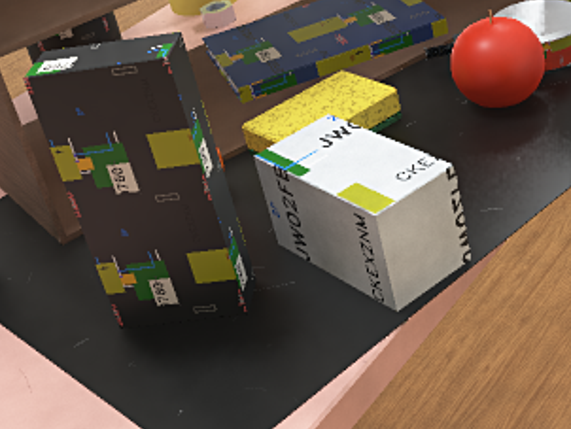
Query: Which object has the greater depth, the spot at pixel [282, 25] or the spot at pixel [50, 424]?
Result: the spot at pixel [282, 25]
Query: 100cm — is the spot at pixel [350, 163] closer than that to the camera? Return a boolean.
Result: true
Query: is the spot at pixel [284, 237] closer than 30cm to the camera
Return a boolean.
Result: false
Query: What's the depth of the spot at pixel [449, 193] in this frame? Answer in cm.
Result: around 66.8cm
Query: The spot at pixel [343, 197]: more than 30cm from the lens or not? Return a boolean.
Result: true
